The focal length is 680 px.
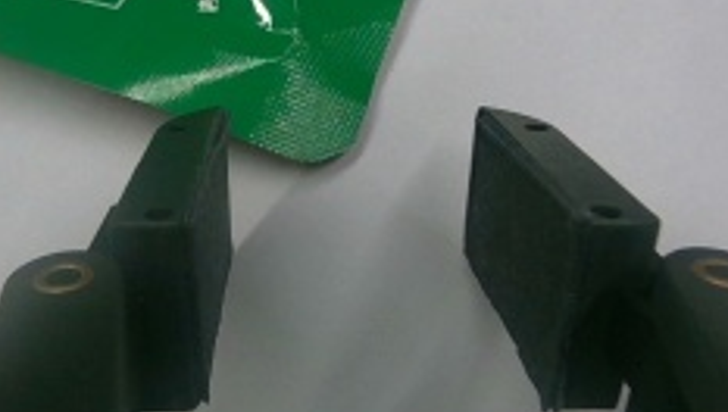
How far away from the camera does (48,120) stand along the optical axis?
122mm

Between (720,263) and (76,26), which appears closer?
(720,263)

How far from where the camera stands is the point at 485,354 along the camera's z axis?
107 mm

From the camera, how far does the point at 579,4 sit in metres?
0.138

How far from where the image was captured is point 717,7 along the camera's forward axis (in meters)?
0.138

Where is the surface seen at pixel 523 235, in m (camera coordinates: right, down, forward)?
(0.017, 0.003, 0.077)

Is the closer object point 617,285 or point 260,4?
point 617,285

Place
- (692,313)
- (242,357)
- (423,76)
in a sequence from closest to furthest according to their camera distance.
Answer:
(692,313)
(242,357)
(423,76)

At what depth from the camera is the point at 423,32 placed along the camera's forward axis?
5.25 inches

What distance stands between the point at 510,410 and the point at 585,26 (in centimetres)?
7.6

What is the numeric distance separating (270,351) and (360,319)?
1.5cm

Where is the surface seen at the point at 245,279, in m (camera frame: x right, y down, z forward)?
(-0.020, 0.012, 0.110)

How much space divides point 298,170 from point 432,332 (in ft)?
0.118

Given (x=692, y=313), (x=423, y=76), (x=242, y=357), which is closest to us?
(x=692, y=313)

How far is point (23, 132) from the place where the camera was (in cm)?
12.0

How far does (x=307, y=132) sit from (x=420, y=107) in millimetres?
22

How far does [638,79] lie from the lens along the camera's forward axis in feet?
0.427

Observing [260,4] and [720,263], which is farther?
[260,4]

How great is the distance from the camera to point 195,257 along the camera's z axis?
7.2 centimetres

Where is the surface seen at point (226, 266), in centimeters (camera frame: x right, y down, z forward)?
(-2.1, 0.9, 10.4)

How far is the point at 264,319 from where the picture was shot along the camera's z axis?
108 mm

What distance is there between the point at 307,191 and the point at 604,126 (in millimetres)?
55

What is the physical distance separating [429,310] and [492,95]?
1.70 inches
